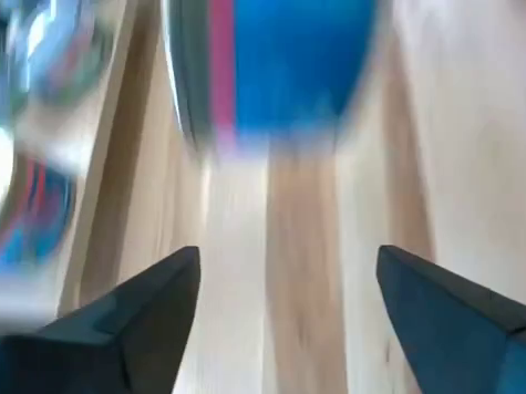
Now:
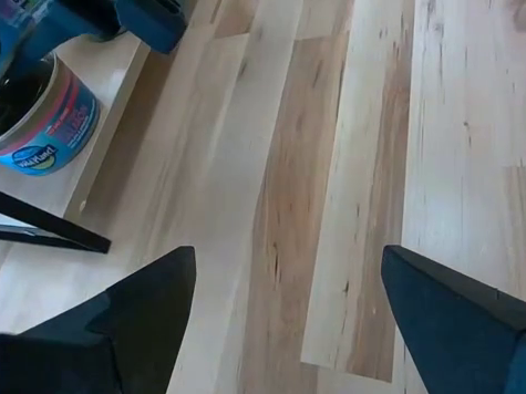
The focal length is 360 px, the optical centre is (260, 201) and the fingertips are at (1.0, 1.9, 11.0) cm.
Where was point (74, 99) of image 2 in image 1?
[43, 186]
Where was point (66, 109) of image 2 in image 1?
[37, 199]
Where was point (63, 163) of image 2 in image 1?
[47, 251]
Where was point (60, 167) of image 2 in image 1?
[45, 256]
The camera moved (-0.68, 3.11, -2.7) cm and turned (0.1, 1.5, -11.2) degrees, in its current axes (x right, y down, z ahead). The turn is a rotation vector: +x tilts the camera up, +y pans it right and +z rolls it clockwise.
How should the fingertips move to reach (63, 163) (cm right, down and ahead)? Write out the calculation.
In image 1: (47, 251)
Lens distortion: small
Corrected for the turn = (47, 251) rotated by (-0.1, -1.5, 11.2) degrees = (28, 209)
Disparity in y = 209 − 163 = 46 px
Pixels from centre = 209 − 201 = 8 px
Depth = (focal length × move down − pixels from centre × move ahead) / disparity = (360 × 3.11 − 8 × (-2.7)) / 46 = (1119.6 − (-21.6)) / 46 = 1141.2 / 46 = 24.8 cm
Right of the camera ≈ -13.7 cm
Down from the camera ≈ -2.7 cm
From the fingertips = (right, down, depth) − fingertips = (-13.7, -2.7, 24.8) − (1.0, 1.9, 11.0) = (-14.7, -4.6, 13.8) cm
Between the fingers? no
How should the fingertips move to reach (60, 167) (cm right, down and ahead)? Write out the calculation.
In image 1: (45, 256)
Lens distortion: small
Corrected for the turn = (45, 256) rotated by (-0.1, -1.5, 11.2) degrees = (25, 213)
Disparity in y = 213 − 167 = 46 px
Pixels from centre = 213 − 201 = 12 px
Depth = (focal length × move down − pixels from centre × move ahead) / disparity = (360 × 3.11 − 12 × (-2.7)) / 46 = (1119.6 − (-32.4)) / 46 = 1152 / 46 = 25.0 cm
Right of the camera = (x − centre x) × depth / focal length = (60 − 260) × 25.0 / 360 = -13.9 cm
Down from the camera = (y − centre y) × depth / focal length = (167 − 201) × 25.0 / 360 = -2.4 cm
From the fingertips = (right, down, depth) − fingertips = (-13.9, -2.4, 25.0) − (1.0, 1.9, 11.0) = (-14.9, -4.3, 14.0) cm
Between the fingers? no
